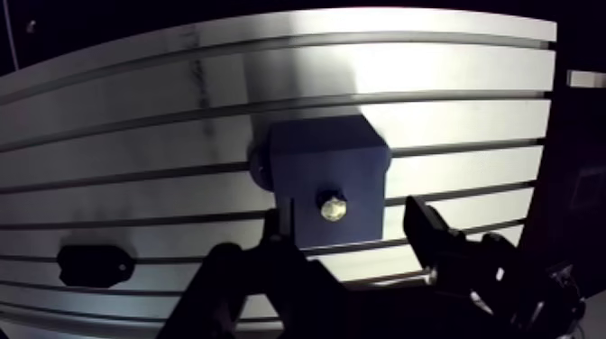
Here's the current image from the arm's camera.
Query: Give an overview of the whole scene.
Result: A wide-angle view shows a silvery metal surface with parallel grooves, holding a dark blue block with a brass-coloured piece on it. A flat black piece with a small hole near one end lies at the left, and dark gripper fingers reach in from the bottom. The area beyond the metal surface is mostly dark.
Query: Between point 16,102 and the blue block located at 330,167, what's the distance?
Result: It comes to 30.3 centimetres.
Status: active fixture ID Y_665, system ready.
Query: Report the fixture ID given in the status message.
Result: Y_665
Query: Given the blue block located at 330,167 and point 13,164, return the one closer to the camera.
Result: That would be the blue block located at 330,167.
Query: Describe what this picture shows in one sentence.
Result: A dark blue block with a brass-coloured, bolt-like piece on it sits on a slotted metal surface, with dark gripper fingers in the foreground.
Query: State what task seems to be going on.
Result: The gripper seems to be reaching for the blue block or the brass-coloured piece on it.
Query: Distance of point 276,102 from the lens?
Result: Looks like 27.5 centimetres.
